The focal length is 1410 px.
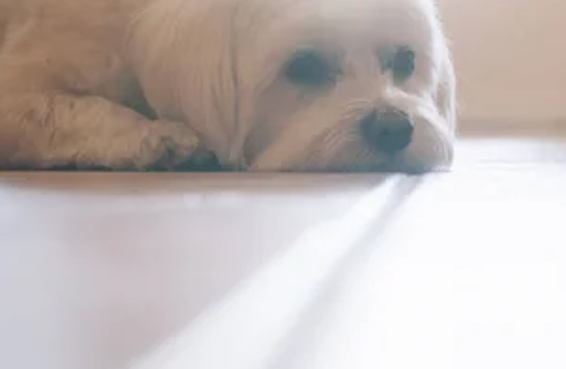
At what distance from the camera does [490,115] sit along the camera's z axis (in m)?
3.35

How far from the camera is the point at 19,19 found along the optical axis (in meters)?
1.77

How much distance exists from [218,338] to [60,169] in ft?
3.52

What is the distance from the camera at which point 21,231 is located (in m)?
0.99

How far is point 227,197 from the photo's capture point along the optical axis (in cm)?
123

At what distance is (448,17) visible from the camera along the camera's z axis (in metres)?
3.37

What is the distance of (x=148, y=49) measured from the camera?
5.31 feet

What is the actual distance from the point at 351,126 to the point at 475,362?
1034mm

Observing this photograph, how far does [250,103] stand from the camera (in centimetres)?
161

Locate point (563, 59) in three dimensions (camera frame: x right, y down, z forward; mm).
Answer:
(675, -302, 3364)

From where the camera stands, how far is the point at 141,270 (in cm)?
78

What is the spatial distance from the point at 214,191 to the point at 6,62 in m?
0.52

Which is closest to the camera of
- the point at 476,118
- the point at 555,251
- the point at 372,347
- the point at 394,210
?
the point at 372,347

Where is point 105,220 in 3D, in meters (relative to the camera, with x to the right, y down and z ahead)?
(-0.13, 0.03, 1.06)

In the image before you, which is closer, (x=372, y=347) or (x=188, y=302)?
(x=372, y=347)

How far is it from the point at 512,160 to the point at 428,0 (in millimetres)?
290

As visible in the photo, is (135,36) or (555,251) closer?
(555,251)

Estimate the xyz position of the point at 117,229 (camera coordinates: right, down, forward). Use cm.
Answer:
(-12, 3, 100)

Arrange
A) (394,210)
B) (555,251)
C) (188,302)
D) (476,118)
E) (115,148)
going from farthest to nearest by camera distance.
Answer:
(476,118) → (115,148) → (394,210) → (555,251) → (188,302)

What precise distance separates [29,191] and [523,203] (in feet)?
1.49

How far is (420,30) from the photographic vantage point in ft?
5.49

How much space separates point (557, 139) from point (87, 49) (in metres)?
1.14

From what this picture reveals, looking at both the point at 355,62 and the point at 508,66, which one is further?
the point at 508,66
